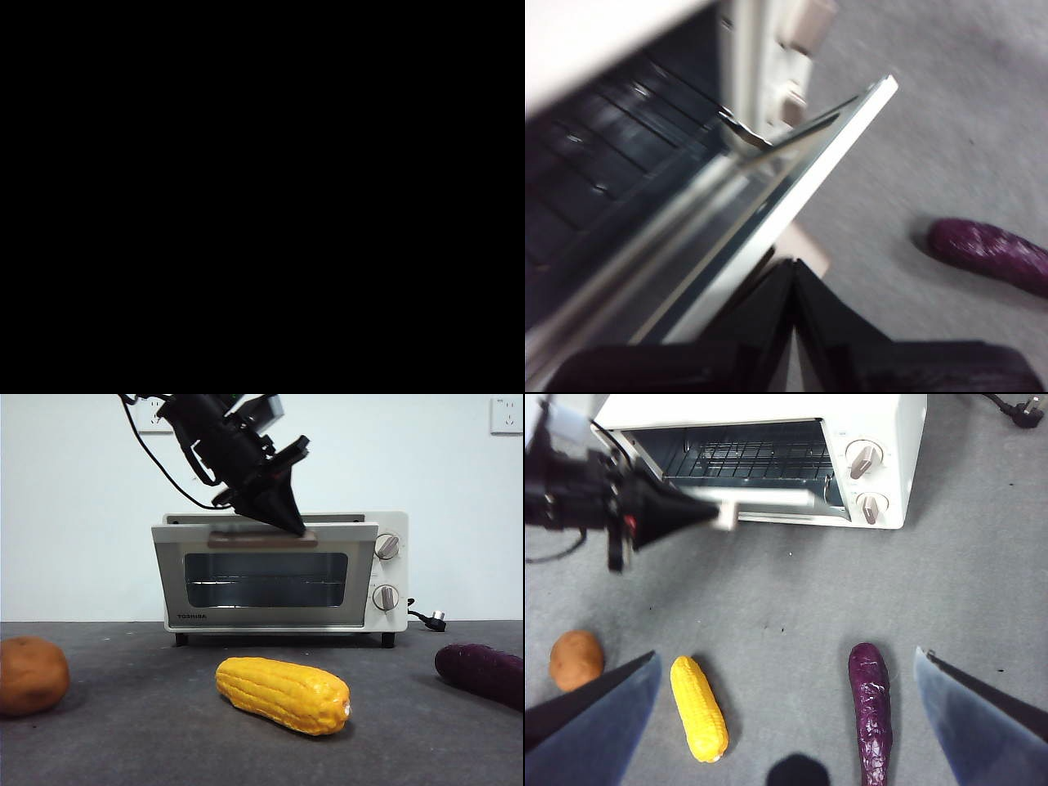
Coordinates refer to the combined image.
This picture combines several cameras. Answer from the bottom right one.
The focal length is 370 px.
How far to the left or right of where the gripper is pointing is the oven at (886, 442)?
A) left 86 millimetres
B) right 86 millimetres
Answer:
B
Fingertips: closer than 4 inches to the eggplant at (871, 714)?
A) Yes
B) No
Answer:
B
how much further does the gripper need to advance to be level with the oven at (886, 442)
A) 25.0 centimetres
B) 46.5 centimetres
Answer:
A
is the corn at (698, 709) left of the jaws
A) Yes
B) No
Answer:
A
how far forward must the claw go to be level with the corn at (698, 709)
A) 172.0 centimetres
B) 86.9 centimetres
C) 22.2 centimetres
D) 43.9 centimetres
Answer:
C
